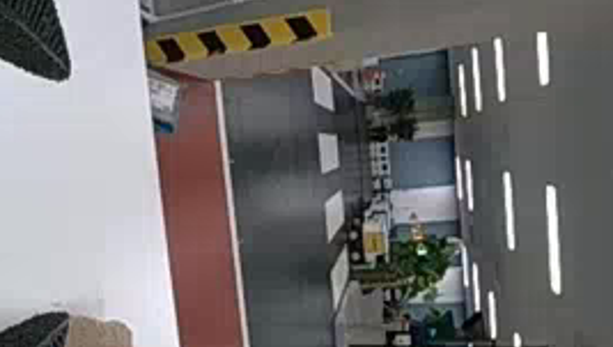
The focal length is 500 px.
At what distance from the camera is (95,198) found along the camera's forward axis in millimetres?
370

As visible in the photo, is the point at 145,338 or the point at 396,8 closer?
the point at 145,338

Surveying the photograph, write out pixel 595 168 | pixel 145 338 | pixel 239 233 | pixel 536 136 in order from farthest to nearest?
pixel 536 136 → pixel 595 168 → pixel 239 233 → pixel 145 338

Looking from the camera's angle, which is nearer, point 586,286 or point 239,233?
point 239,233

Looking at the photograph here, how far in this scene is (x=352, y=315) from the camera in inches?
312.01

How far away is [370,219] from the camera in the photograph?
29.858 ft

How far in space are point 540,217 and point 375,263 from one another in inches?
123.80

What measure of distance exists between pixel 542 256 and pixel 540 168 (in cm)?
114.6

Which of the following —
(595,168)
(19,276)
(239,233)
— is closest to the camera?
(19,276)

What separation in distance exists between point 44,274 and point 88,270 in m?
0.045

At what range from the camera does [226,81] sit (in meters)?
3.208

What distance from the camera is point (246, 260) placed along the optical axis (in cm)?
333.1

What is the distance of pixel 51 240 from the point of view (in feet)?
1.048

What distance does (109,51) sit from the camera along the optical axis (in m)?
0.403

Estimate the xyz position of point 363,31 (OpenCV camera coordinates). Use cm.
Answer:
(22.5, -57.2, 205.6)

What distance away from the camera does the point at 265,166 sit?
13.151 feet

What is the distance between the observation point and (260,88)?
4.119 m

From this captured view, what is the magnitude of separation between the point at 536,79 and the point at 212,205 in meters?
5.164

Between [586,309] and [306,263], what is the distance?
282.6 centimetres

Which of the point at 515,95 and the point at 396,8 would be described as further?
the point at 515,95

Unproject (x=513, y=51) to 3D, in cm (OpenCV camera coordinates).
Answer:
(294.9, -174.6, 750.9)

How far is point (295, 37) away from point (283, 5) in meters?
0.130

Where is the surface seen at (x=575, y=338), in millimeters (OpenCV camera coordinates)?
(2894, 1798, 5554)
